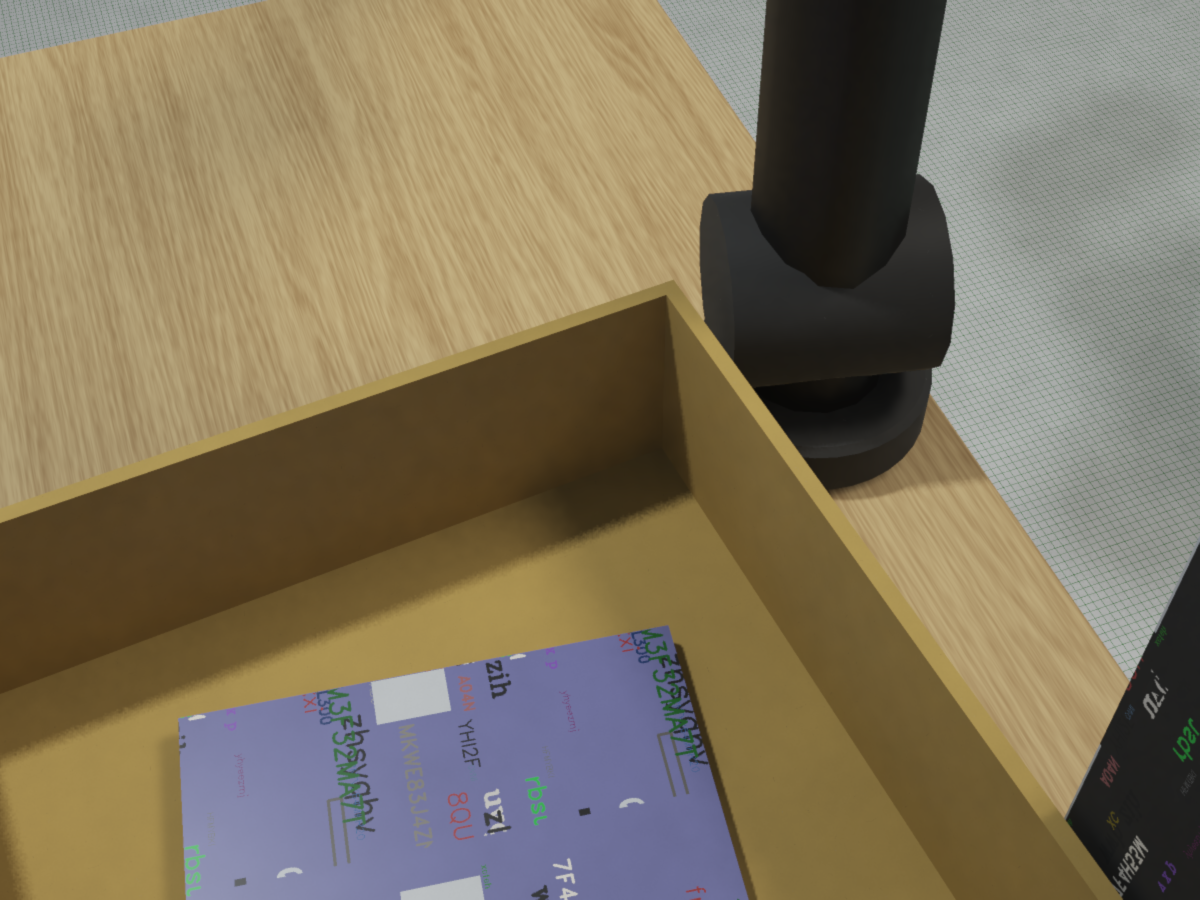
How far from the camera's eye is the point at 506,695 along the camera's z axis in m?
0.723

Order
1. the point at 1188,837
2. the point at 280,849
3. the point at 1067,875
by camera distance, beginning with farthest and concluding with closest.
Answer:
the point at 280,849
the point at 1067,875
the point at 1188,837

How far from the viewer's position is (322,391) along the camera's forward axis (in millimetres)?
874

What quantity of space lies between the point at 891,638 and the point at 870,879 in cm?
11.8

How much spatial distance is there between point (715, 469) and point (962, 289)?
43.03 inches

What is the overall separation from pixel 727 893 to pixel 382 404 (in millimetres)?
271

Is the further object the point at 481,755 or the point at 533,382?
the point at 533,382

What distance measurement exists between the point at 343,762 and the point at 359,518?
0.421ft

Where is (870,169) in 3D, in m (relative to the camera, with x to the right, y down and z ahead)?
(0.122, -0.127, 0.689)

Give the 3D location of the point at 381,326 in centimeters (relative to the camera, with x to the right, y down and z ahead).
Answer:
(-13.0, -7.3, 90.7)

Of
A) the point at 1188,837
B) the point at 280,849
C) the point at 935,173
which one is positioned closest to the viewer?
the point at 1188,837

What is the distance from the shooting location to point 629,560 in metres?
0.791

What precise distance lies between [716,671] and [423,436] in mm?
184

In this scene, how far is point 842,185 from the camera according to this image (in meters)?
0.696

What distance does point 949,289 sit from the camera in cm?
74.9

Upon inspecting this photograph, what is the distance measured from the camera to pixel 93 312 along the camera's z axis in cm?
91.8

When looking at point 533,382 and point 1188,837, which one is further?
point 533,382

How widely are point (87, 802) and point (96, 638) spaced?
82 millimetres

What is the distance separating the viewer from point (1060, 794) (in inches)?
27.80

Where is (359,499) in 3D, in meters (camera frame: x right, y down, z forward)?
(-0.120, 0.025, 0.759)

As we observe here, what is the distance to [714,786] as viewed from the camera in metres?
0.691

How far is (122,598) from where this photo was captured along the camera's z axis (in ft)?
2.408

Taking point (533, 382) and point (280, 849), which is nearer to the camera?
point (280, 849)
